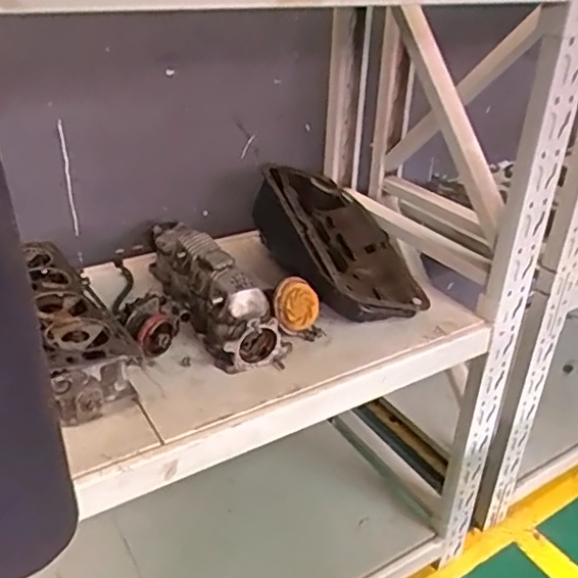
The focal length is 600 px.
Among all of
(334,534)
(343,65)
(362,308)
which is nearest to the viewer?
(362,308)

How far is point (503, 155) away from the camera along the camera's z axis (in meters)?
1.916

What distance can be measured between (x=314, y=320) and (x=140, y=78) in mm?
674

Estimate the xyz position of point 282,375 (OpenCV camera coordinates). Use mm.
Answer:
(-11, 147, 1031)

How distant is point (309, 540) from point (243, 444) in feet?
2.233

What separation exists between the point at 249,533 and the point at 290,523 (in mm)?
104

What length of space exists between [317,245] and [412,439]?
0.904 meters

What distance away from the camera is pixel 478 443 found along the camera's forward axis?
1365 millimetres

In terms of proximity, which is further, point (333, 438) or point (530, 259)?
point (333, 438)

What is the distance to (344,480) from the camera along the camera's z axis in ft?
5.295

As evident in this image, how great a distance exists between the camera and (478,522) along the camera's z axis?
1626 mm

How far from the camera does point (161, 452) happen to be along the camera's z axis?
86.9 centimetres

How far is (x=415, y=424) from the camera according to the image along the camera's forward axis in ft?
6.051

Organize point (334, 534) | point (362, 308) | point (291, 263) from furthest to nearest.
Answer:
point (334, 534)
point (291, 263)
point (362, 308)

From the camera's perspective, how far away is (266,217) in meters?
1.362

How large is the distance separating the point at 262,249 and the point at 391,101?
0.581 metres

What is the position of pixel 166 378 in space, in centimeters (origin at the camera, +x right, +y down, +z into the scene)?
(-20.4, 15.0, 101.4)

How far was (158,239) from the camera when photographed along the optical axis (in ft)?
4.280

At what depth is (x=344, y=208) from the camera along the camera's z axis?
148.8 cm

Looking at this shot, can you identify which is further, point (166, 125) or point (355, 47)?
point (355, 47)

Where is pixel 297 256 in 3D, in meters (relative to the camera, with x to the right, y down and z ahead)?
(0.018, -0.067, 1.257)

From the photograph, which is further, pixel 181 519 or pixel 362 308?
pixel 181 519

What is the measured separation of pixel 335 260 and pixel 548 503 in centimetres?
104.9
